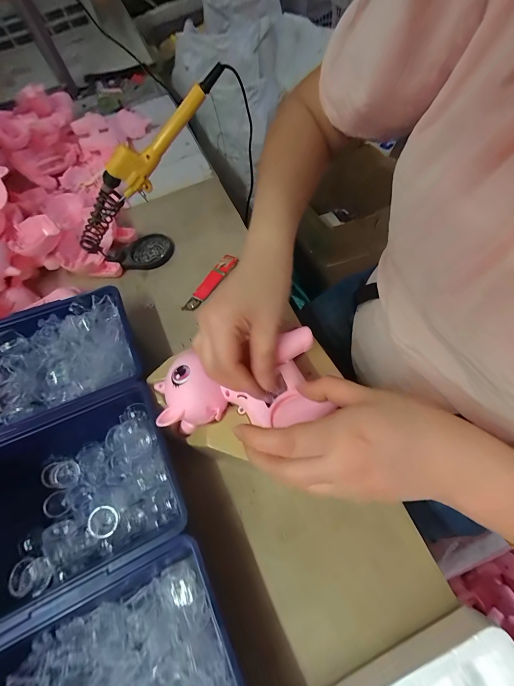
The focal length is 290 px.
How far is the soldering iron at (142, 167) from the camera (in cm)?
35.5
